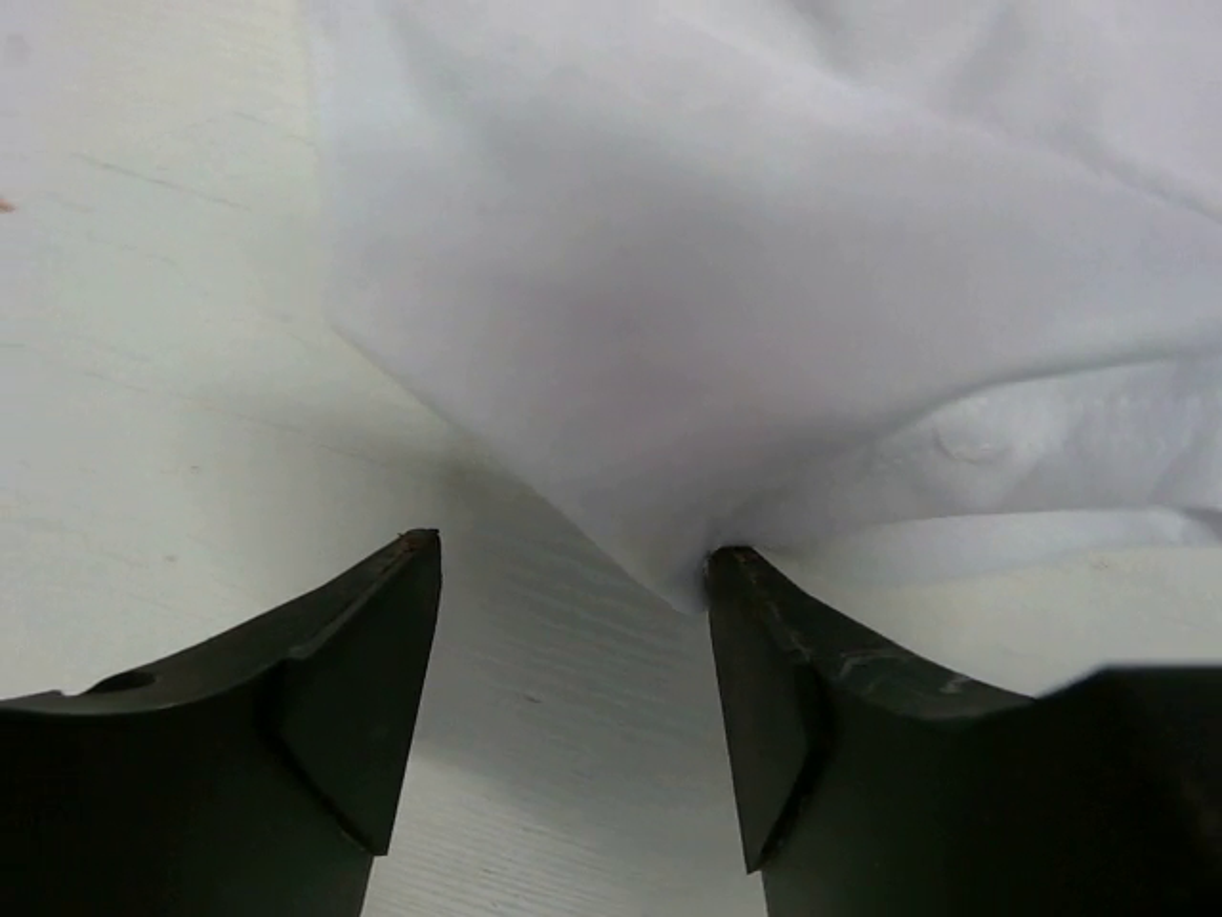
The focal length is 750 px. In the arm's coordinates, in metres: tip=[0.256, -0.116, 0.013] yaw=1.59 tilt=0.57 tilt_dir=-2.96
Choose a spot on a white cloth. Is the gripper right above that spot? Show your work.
White cloth: at (760, 272)
Where the gripper would land: (572, 540)
Error right in the image ~ 0.034 m
Error up in the image ~ 0.053 m
Image right, in the arm's axes = (cos(yaw), sin(yaw)) = (cos(1.59), sin(1.59)) = (-0.019, 1.000)
Image up, in the arm's axes = (-sin(yaw), cos(yaw)) = (-1.000, -0.019)
Move = error right * image right + error up * image up = 0.034 * (-0.019, 1.000) + 0.053 * (-1.000, -0.019) = (-0.054, 0.033) m
Target = tip + move = (0.256, -0.116) + (-0.054, 0.033) = (0.202, -0.083) m
Distance to move = sqrt((-0.054)**2 + 0.033**2) = 0.063 m
Lined up (within 0.02 m)? 0.063 >= 0.02, so no
